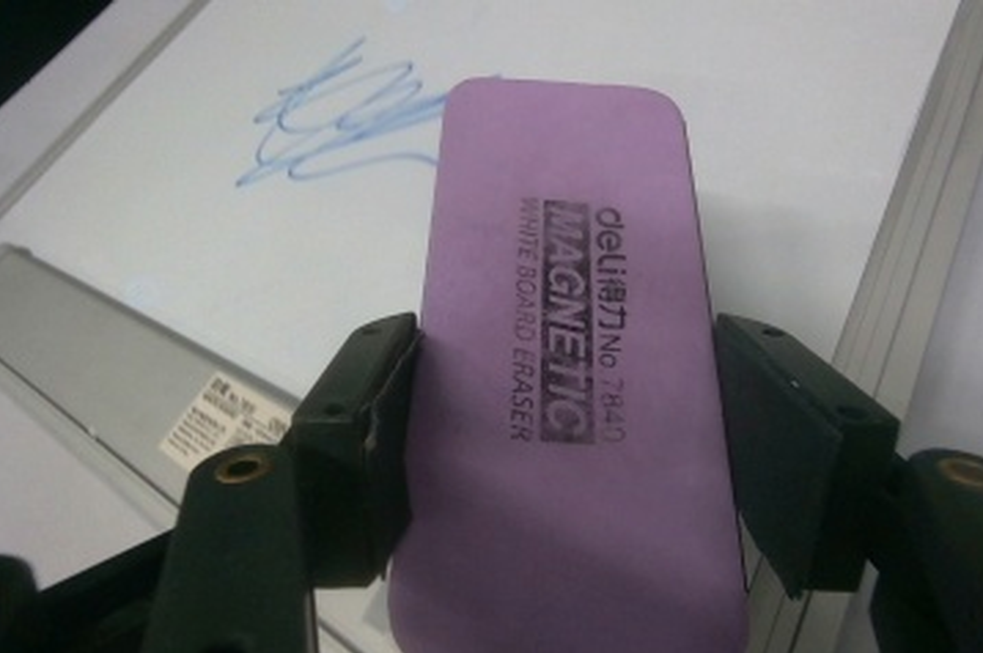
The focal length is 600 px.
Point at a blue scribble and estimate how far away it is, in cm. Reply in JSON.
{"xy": [306, 144], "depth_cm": 26.9}
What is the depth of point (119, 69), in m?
0.414
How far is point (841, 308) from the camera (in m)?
0.149
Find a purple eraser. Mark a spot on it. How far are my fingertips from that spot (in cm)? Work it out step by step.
Where the fingertips would meet: at (551, 363), depth ~ 11.2 cm
Purple eraser: at (567, 558), depth ~ 7.6 cm
Ahead = object depth - fingertip depth = 7.6 - 11.2 = -3.6 cm
Right of the fingertips ~ -0.1 cm
Down from the fingertips ~ 2.3 cm
Straight-line distance = sqrt(ahead**2 + right**2 + down**2) = sqrt((-3.6)**2 + (-0.1)**2 + 2.3**2) = 4.3 cm
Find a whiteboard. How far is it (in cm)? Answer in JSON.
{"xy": [232, 204], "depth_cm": 26.6}
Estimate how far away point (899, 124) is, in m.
0.170
